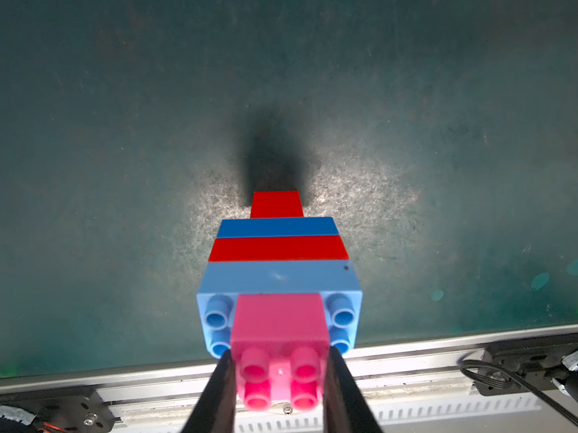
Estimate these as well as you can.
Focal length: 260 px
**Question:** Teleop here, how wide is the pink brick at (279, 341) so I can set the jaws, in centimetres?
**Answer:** Around 2.9cm.

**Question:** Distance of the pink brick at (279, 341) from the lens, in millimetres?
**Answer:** Around 76mm.

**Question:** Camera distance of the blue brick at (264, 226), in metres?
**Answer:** Around 0.123m.

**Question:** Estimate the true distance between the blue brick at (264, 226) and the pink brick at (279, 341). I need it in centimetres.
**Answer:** Around 5.7cm.

